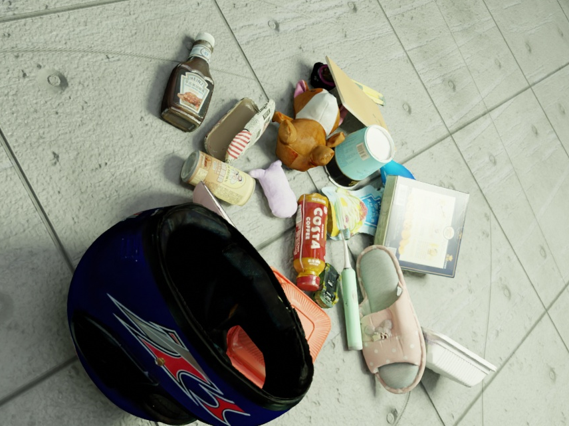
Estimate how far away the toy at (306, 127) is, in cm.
117.1
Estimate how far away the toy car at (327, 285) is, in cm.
110.4
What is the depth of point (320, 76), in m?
1.26
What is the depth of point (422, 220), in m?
1.21
